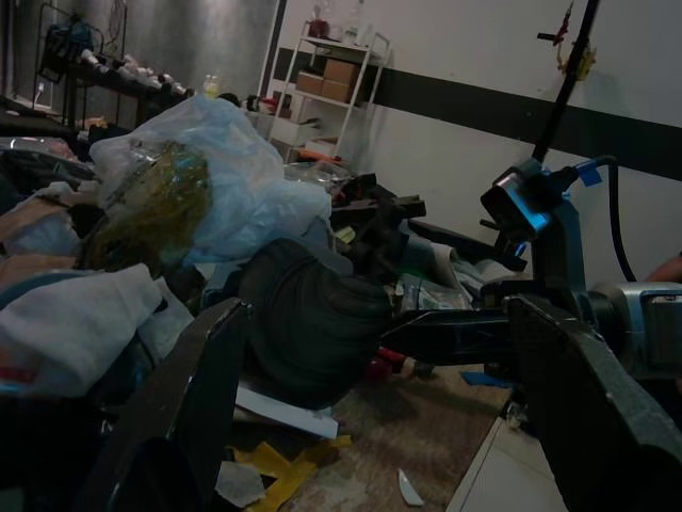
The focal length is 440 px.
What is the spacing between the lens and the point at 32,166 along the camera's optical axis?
0.39 metres

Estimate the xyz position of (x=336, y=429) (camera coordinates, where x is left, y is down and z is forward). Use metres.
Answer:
(0.005, 0.092, 0.231)

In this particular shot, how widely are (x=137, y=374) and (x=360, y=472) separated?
4.80 inches

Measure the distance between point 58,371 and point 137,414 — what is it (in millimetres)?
125

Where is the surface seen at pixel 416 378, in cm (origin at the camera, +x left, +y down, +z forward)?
(-5.3, 9.3, 32.8)

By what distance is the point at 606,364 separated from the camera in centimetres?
7.6

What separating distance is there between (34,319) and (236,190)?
180mm

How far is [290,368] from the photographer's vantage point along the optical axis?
246mm

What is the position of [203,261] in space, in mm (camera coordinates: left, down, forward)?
(105, 5, 319)

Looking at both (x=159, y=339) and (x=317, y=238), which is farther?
(x=317, y=238)

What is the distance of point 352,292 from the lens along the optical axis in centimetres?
30.5

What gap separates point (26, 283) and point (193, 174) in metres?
0.12

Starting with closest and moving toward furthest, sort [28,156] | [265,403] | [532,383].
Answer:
[532,383]
[265,403]
[28,156]

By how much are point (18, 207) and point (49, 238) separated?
0.04 meters

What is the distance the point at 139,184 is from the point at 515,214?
23.3 centimetres

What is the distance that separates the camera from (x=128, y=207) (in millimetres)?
273

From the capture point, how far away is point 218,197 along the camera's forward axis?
12.44 inches

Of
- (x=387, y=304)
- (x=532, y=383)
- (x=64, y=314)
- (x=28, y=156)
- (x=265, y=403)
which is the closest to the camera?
(x=532, y=383)

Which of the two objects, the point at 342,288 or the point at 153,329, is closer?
the point at 153,329

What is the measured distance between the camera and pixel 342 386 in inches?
10.53

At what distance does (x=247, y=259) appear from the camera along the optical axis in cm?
33.2

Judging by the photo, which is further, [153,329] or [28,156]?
[28,156]

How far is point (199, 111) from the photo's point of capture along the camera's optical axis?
30.8cm
